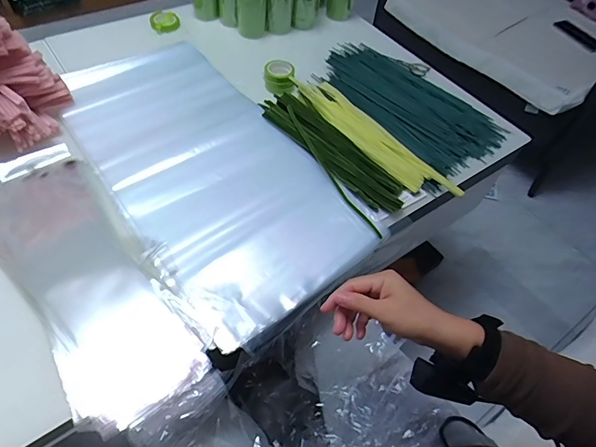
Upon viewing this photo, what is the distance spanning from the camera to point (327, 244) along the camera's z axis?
625mm

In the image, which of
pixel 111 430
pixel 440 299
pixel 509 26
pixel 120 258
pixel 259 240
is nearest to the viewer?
pixel 111 430

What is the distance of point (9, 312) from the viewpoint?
2.175 feet

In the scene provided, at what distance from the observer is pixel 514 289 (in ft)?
4.206

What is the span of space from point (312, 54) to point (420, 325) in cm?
70.2

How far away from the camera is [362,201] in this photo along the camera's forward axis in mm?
666

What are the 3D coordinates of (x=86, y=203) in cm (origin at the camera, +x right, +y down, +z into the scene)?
(-32.1, -3.0, 62.1)

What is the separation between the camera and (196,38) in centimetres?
98.7

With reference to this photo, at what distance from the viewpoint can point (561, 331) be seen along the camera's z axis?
123.0cm

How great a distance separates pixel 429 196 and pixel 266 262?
1.012 feet

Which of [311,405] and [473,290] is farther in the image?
[473,290]

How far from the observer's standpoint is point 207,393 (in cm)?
48.9

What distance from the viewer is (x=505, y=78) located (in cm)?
154.1

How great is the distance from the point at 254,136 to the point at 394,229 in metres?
0.297

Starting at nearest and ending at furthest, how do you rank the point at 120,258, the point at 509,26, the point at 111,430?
the point at 111,430 < the point at 120,258 < the point at 509,26

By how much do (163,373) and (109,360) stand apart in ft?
0.216

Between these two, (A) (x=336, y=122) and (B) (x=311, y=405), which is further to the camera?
(A) (x=336, y=122)

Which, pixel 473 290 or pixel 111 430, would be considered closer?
pixel 111 430

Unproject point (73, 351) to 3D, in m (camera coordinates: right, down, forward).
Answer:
(-0.263, 0.150, 0.480)

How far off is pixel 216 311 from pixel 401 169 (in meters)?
0.394

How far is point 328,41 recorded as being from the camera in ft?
3.178

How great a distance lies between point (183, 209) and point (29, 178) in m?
0.243

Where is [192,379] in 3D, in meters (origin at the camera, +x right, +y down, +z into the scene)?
(-0.124, 0.184, 0.483)
